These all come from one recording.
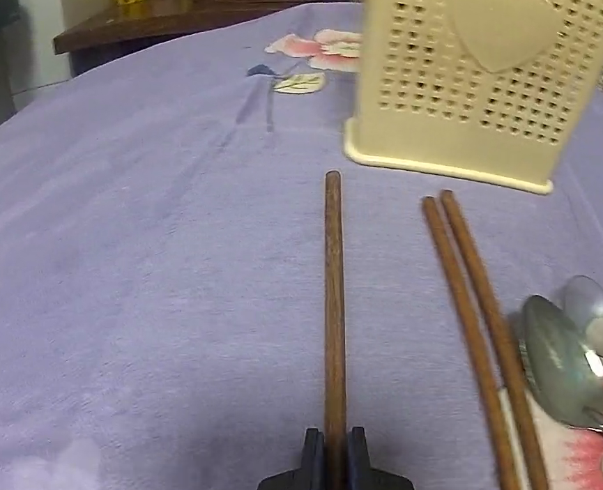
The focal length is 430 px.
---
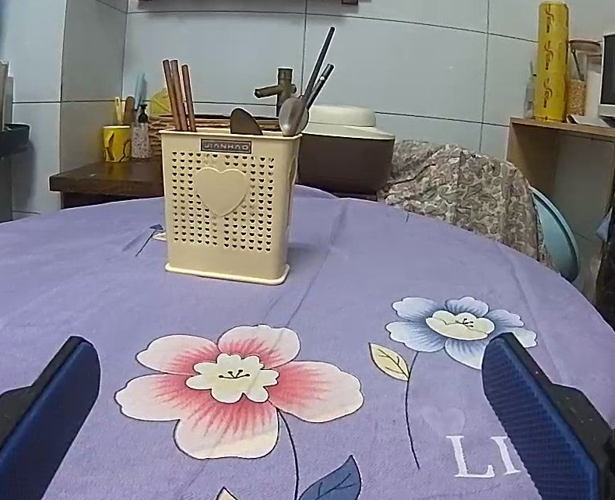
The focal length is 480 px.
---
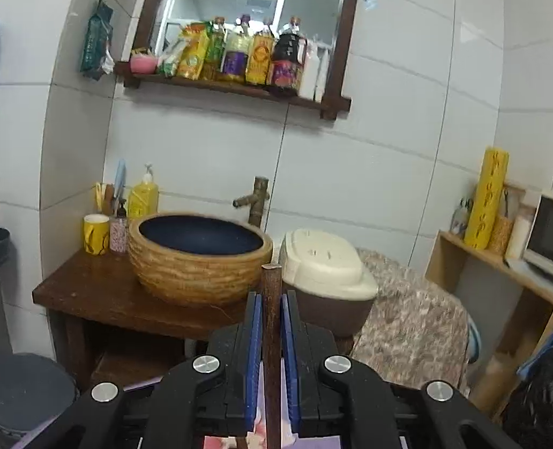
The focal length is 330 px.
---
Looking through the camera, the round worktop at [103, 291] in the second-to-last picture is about four hundred forty-seven millimetres away.
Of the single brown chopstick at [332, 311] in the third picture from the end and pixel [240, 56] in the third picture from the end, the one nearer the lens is the single brown chopstick at [332, 311] in the third picture from the end.
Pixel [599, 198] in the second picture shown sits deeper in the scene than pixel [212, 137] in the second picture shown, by seven hundred twenty-four millimetres.
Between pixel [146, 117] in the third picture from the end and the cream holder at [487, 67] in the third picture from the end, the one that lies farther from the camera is pixel [146, 117] in the third picture from the end.
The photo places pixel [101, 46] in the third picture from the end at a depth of six hundred ninety-nine millimetres.
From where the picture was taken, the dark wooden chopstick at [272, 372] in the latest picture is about one hundred twenty-three millimetres away.
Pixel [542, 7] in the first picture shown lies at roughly one hundred sixty-four millimetres from the camera.
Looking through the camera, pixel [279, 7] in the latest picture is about nine hundred forty-eight millimetres away.
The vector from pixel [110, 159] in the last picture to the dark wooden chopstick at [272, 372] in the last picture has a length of one thousand ninety millimetres.
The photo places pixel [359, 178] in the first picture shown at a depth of two hundred thirty-one millimetres.
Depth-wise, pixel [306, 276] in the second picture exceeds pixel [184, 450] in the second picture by two hundred eighty-one millimetres.
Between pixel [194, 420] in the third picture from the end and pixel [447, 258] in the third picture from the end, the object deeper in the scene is pixel [447, 258] in the third picture from the end.
